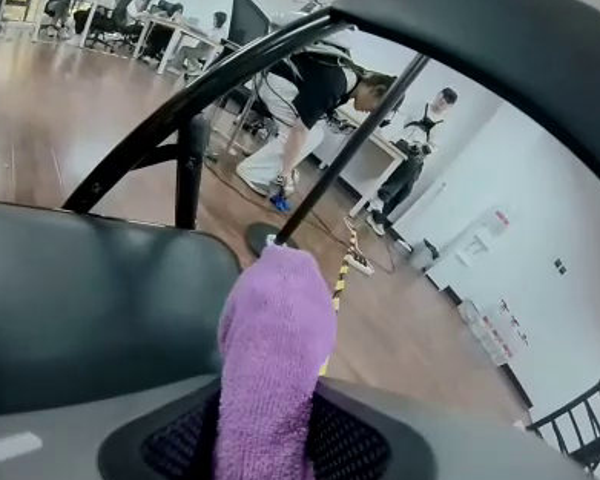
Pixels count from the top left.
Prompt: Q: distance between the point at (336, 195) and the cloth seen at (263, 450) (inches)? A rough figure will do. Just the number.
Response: 100

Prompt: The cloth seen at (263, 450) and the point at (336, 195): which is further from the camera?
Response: point at (336, 195)

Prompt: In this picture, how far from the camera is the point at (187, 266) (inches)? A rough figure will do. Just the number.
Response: 7

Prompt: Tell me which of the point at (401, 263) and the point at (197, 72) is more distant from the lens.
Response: point at (197, 72)

